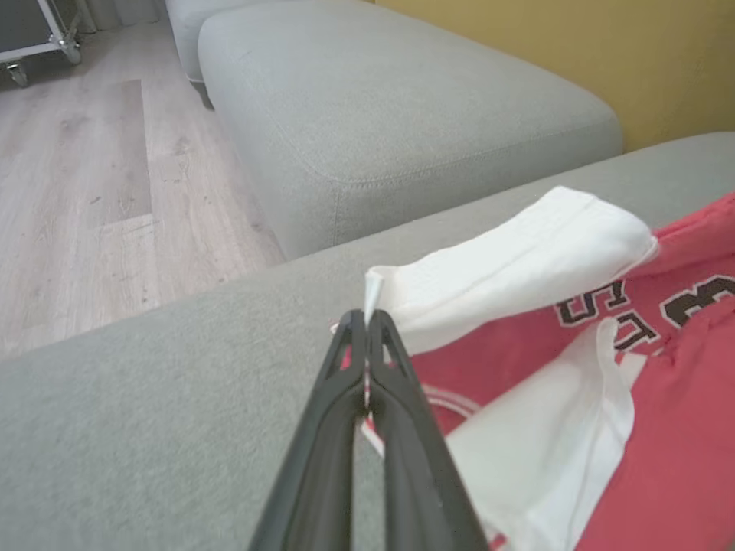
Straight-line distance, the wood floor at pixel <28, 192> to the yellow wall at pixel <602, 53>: 1.490 metres.
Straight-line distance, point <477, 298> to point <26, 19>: 2.437 metres.
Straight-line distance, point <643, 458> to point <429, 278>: 0.137 metres.
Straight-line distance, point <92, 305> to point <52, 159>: 0.796 metres.
